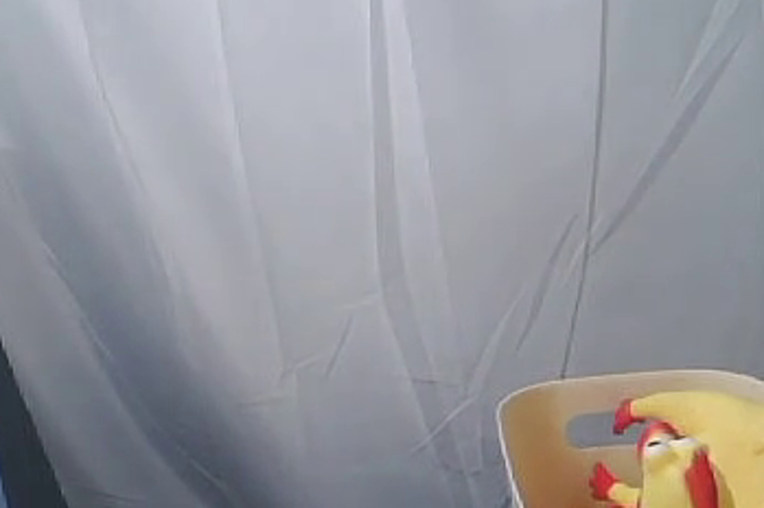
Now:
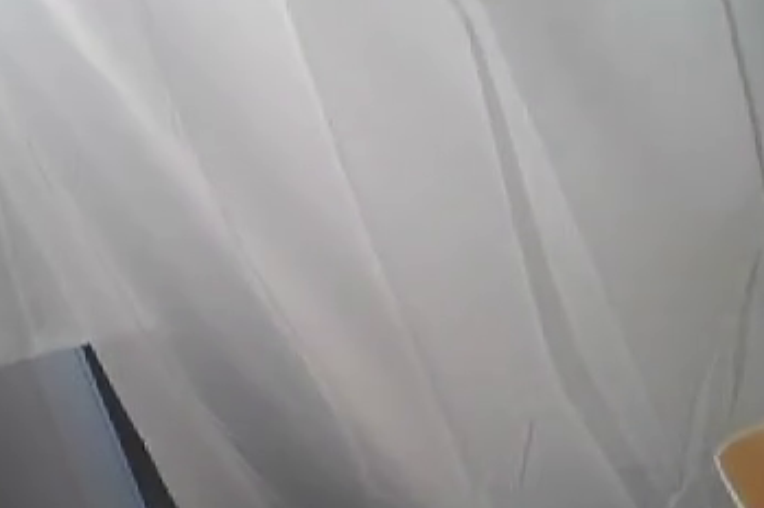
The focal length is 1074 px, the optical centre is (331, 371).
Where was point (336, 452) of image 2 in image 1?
[163, 313]
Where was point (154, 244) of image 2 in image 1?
[15, 73]
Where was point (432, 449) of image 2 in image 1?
[254, 330]
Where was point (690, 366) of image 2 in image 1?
[496, 304]
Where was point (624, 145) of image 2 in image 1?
[487, 96]
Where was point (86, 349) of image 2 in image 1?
out of view
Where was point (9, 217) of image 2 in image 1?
out of view
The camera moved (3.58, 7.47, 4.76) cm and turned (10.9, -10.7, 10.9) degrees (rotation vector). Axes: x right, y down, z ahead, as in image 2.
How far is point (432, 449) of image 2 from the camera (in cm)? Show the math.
Same point in image 1: (254, 330)
Lens distortion: small
Without the rotation = (254, 330) rotated by (-10.9, 10.7, -10.9) degrees = (468, 531)
Shift in y = 531 - 449 = 82 px
Pixels from centre = 531 - 371 = 160 px
Depth = (focal length * move down - pixels from centre * move ahead) / shift = (1074 * 7.47 - 160 * 4.76) / 82 = (8022.78 - 761.6) / 82 = 7261.18 / 82 = 88.6 cm
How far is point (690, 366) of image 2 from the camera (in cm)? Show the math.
Same point in image 1: (496, 304)
Lens distortion: small
Without the rotation = (496, 304) rotated by (-10.9, 10.7, -10.9) degrees = (713, 459)
Shift in y = 459 - 366 = 93 px
Pixels from centre = 459 - 371 = 88 px
Depth = (focal length * move down - pixels from centre * move ahead) / shift = (1074 * 7.47 - 88 * 4.76) / 93 = (8022.78 - 418.88) / 93 = 7603.9 / 93 = 81.8 cm
